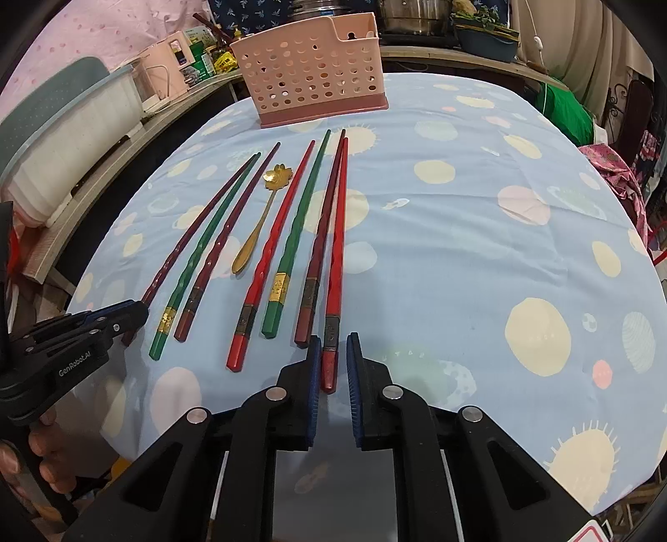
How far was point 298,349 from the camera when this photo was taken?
0.132 meters

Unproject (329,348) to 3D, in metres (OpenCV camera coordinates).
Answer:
(-0.003, 0.034, 0.125)

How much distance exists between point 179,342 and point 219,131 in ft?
1.257

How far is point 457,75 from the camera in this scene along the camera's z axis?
0.576 metres

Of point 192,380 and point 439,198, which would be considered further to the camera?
point 439,198

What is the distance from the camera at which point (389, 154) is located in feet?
0.704

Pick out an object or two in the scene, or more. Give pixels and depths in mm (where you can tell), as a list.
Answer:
- white tub (62, 137)
- basket (311, 71): 241 mm

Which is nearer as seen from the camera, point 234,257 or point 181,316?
point 181,316

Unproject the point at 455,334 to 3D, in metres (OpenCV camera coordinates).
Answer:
(0.061, 0.027, 0.119)

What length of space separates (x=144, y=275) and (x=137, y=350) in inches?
3.02

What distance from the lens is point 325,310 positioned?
0.141 meters

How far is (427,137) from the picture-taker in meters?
0.222

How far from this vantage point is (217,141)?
33.5 centimetres

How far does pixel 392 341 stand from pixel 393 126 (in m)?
0.236

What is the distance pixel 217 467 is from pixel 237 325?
0.303 feet

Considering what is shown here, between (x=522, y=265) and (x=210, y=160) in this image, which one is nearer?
(x=522, y=265)

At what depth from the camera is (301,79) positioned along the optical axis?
25.2 cm

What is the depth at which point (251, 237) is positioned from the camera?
7.20 inches
